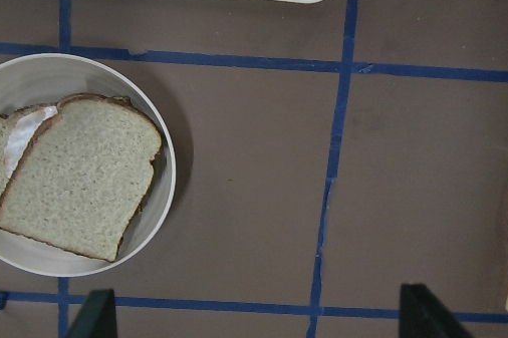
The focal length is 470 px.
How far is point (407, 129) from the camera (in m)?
0.421
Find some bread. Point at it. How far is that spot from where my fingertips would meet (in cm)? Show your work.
Where the fingertips would meet: at (254, 297), depth ~ 16.0 cm
Bread: at (78, 185), depth ~ 39.0 cm
Forward = object depth - fingertip depth = 39.0 - 16.0 = 23.0 cm
Right of the fingertips ~ -12.9 cm
Down from the fingertips ~ -1.1 cm
Straight-line distance = sqrt(forward**2 + right**2 + down**2) = sqrt(23.0**2 + (-12.9)**2 + (-1.1)**2) = 26.4 cm
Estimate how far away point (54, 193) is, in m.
0.386
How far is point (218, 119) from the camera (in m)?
0.418
